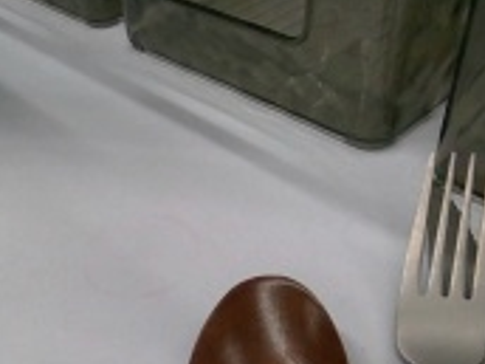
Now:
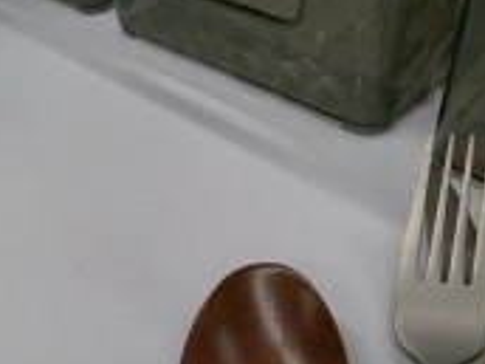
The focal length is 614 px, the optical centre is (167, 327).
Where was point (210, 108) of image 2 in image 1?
[216, 122]
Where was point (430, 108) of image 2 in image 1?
[432, 125]
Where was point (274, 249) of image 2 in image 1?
[280, 262]
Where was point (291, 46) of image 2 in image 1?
[297, 62]
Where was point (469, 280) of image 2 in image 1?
[469, 294]
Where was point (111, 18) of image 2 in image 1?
[119, 32]
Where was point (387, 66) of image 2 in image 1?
[391, 83]
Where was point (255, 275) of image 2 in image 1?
[260, 287]
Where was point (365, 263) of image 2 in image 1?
[367, 276]
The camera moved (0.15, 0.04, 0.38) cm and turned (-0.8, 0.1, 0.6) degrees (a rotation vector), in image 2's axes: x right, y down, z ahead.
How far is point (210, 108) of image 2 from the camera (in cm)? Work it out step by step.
Same point in image 1: (216, 122)
Lens distortion: small
Corrected for the turn = (216, 122) rotated by (0.8, -0.1, -0.6) degrees = (213, 112)
Parallax in y = 112 − 108 = 4 px, too small to triangulate
Depth by eye ≈ 24.1 cm
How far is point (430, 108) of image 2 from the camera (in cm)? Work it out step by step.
Same point in image 1: (432, 125)
Lens distortion: small
Corrected for the turn = (432, 125) rotated by (0.8, -0.1, -0.6) degrees = (430, 113)
Parallax in y = 113 − 108 = 5 px, too small to triangulate
Depth by eye ≈ 22.2 cm
